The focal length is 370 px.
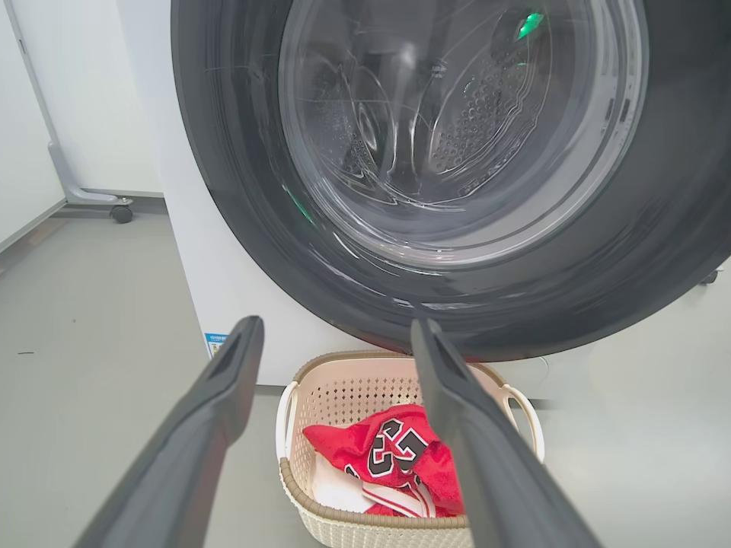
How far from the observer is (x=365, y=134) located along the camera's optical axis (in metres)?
0.423

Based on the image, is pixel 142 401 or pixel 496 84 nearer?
pixel 496 84

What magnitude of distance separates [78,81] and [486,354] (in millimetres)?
1143

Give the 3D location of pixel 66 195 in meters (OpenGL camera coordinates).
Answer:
(-0.868, 0.229, -1.027)

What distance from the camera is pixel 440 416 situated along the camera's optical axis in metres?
0.079

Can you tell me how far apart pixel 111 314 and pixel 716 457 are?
3.725 feet

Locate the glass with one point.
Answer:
[465,138]

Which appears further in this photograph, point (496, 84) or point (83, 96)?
point (83, 96)

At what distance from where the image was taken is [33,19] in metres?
0.822

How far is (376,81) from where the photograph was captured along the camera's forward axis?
395mm

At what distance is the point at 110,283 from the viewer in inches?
33.48

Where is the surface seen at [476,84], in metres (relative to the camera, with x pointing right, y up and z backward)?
(0.113, 0.194, -0.394)

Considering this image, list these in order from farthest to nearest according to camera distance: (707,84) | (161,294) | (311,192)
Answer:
(161,294) > (311,192) > (707,84)

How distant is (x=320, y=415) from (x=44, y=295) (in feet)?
2.430

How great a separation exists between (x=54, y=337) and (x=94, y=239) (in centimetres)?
44.0

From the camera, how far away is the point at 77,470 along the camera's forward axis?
0.476m

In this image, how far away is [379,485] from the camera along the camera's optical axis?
16.82 inches

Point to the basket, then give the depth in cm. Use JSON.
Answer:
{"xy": [328, 395], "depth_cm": 52.8}

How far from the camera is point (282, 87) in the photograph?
38.3cm
